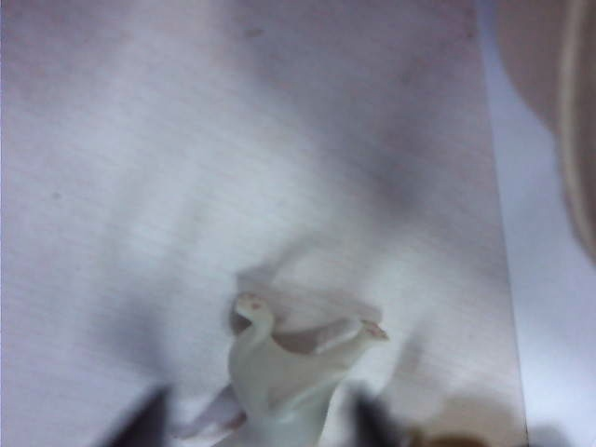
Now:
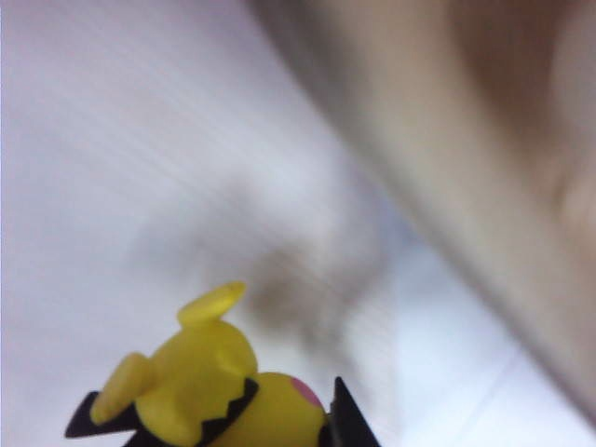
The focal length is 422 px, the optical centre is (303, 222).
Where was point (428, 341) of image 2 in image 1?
[546, 388]
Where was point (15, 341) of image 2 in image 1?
out of view
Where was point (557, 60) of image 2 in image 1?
out of view
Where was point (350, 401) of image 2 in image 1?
on the gripper
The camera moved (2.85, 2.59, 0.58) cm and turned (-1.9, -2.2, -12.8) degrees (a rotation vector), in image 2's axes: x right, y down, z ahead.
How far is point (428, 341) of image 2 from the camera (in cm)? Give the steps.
Same point in image 1: (546, 388)
Lens distortion: small
With the camera's turn undone = (546, 388) rotated by (1.9, 2.2, 12.8) degrees = (522, 427)
Disparity in x = 522 - 428 = 94 px
Pixels from centre = 522 - 303 = 219 px
Depth = (focal length · move right - pixels from centre · move ahead) / disparity = (422 · 2.85 - 219 · 0.58) / 94 = (1202.7 - 127.02) / 94 = 1075.68 / 94 = 11.4 cm
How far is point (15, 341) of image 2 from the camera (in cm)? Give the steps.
Same point in image 1: out of view, so can't triangulate
Estimated depth ≈ 12.1 cm
